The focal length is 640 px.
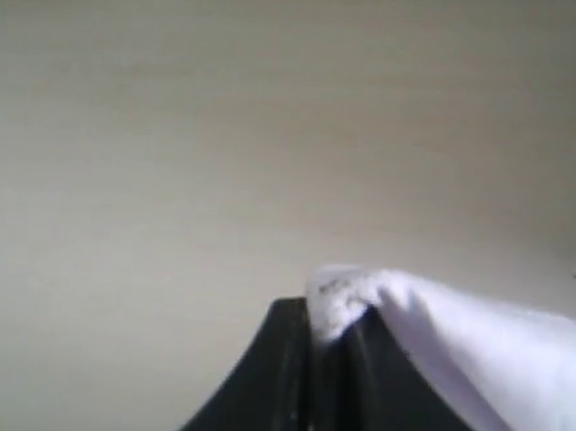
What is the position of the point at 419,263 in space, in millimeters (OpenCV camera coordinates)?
(64, 24, 317)

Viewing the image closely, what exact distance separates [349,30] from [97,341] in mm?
255

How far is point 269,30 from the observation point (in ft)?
1.456

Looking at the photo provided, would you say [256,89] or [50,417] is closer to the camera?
[50,417]

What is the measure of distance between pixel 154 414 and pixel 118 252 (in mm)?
92

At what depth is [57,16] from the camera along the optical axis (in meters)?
0.488

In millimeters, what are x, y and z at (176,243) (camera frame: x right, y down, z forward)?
(-58, 14, 345)

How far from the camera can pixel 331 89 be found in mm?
399

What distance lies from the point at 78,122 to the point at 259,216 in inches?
5.75

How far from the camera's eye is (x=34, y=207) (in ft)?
1.226

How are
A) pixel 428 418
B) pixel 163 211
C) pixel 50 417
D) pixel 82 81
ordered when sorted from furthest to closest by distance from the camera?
pixel 82 81, pixel 163 211, pixel 50 417, pixel 428 418

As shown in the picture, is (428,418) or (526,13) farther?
(526,13)

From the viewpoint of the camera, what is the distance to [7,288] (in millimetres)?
343

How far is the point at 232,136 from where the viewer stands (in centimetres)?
38.6

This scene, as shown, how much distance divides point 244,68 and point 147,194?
0.112m

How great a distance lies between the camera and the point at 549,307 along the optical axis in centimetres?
29.3

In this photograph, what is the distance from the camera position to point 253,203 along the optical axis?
0.353 metres

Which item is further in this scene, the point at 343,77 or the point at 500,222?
the point at 343,77

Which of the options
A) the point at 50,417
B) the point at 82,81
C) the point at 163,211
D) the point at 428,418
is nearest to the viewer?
the point at 428,418

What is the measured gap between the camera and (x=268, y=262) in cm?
33.0

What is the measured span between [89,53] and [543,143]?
12.10 inches

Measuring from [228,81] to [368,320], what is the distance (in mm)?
331

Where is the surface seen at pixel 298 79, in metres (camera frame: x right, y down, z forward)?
(0.007, -0.087, 0.409)
